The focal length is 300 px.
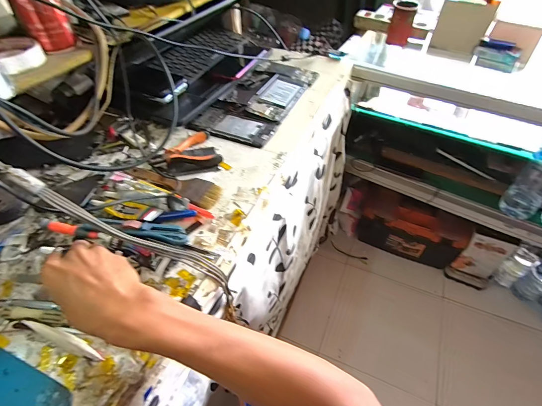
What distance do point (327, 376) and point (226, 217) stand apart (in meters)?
0.232

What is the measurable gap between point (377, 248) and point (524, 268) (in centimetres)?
55.5

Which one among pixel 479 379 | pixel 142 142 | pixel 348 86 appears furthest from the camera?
pixel 479 379

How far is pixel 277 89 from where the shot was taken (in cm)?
63.9

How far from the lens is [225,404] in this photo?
0.680 meters

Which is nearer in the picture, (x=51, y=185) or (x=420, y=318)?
(x=51, y=185)

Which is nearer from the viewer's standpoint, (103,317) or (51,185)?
(103,317)

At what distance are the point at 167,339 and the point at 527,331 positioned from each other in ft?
4.853

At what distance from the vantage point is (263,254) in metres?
0.549

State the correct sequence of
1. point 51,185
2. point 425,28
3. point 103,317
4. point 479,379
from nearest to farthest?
point 103,317, point 51,185, point 425,28, point 479,379

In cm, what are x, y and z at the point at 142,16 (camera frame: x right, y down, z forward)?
(-24.1, -35.1, 56.4)

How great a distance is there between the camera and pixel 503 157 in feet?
3.522

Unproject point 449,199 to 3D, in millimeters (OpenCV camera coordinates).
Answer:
(568, -10, 960)

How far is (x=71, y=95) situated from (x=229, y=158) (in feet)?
1.256

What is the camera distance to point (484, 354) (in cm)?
120.7

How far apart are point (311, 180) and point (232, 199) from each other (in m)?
0.295

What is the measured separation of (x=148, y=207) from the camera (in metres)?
0.420

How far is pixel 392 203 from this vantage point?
50.05 inches

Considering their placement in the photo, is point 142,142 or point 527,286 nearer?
point 142,142

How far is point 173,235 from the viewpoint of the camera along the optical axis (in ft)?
1.252

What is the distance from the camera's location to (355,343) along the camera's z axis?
116.8 centimetres

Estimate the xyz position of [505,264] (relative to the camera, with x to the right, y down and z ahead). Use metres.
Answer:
(0.967, 0.255, 1.240)

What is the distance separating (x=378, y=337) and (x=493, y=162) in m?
0.801
